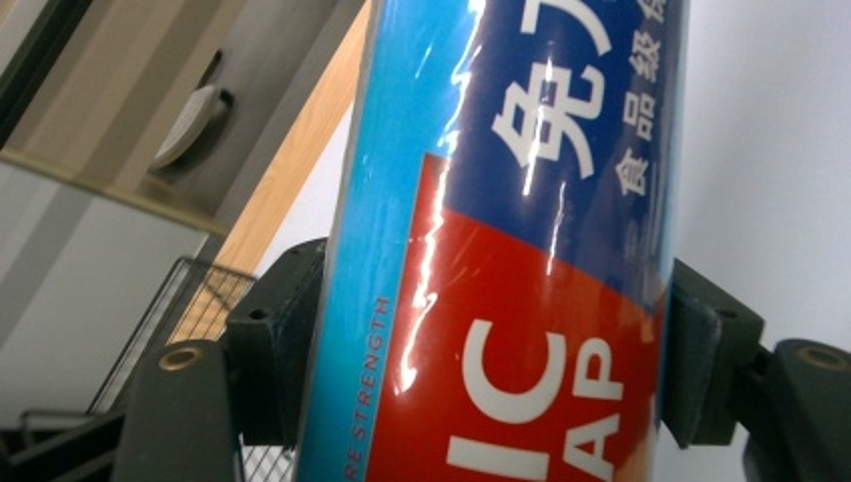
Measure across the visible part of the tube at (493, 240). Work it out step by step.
Real size ≈ 5.2 cm
Edges: (338, 231), (669, 251)
Size in the image = √((669 - 338)² + (251 - 231)²) = 332 px
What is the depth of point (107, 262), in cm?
114.3
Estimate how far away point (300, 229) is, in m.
0.394
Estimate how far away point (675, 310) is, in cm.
7.8
